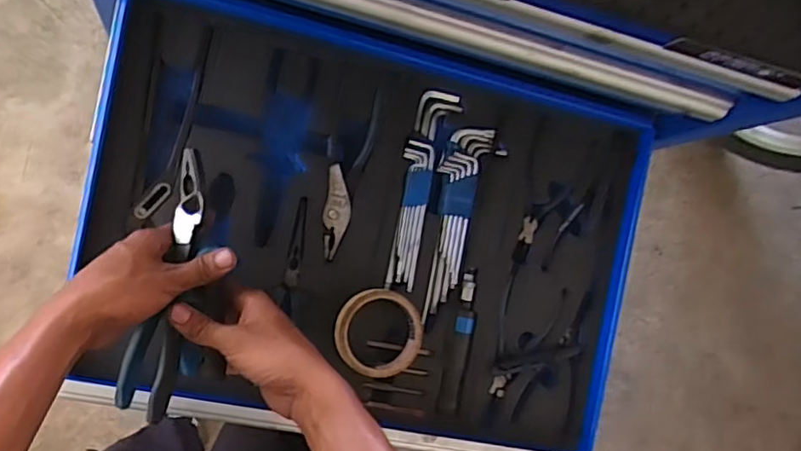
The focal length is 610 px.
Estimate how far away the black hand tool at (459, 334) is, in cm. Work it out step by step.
Edge pixels: (474, 269), (445, 414)
True size across the view ≈ 16.6 cm
Size in the image = √((474 − 445)² + (414 − 269)²) = 148 px
Distance = focal length × true size ÷ size in the image = 610 × 16.6 ÷ 148 = 68.4 cm
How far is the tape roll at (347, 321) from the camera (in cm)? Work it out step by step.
Edge pixels: (378, 287), (378, 379)
True size across the view ≈ 9.8 cm
Size in the image = 379 − 287 = 92 px
Distance = focal length × true size ÷ size in the image = 610 × 9.8 ÷ 92 = 65.0 cm
